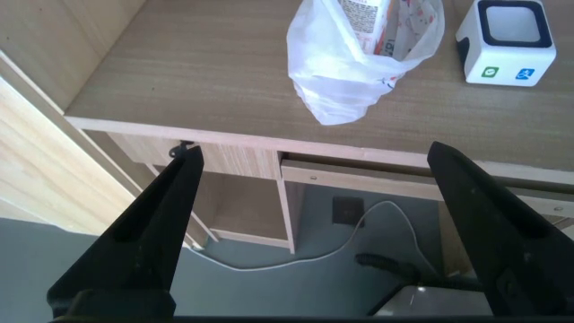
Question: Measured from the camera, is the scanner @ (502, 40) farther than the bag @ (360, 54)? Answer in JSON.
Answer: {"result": true}

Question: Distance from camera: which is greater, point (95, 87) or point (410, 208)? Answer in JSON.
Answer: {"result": "point (410, 208)"}

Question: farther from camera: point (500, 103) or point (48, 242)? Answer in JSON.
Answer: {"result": "point (48, 242)"}

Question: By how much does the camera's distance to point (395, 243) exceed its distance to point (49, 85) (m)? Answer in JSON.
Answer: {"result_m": 0.611}

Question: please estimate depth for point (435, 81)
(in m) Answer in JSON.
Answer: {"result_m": 0.443}

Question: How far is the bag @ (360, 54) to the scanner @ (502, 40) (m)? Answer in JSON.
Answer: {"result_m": 0.244}

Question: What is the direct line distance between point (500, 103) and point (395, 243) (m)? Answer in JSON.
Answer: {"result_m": 0.716}

